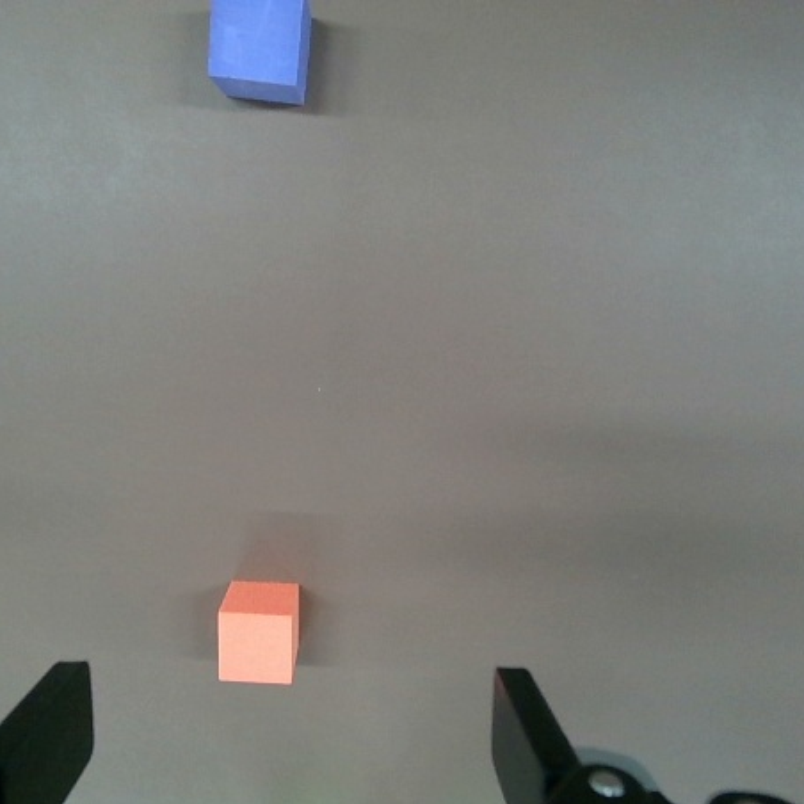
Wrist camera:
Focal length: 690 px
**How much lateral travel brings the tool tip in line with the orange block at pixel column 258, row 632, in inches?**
The left-right offset of the orange block at pixel column 258, row 632 with respect to the end effector is 2.2 inches left.

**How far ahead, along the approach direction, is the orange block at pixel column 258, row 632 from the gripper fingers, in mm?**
Along the gripper's pointing direction, the orange block at pixel column 258, row 632 lies ahead of the fingertips by 383 millimeters.

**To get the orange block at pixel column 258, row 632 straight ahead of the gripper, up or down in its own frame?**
For pointing at the orange block at pixel column 258, row 632, the required vertical shift in gripper coordinates is down.

